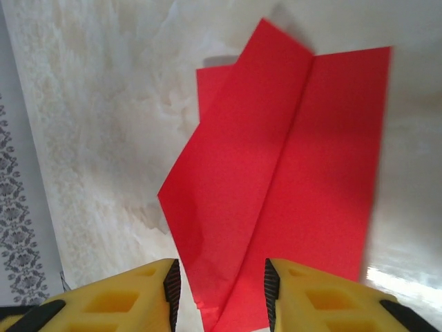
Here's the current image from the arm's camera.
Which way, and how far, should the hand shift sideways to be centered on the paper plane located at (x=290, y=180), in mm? Approximately 33 mm to the right.
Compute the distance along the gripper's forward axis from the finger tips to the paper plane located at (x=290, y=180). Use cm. Still 4.7 cm.
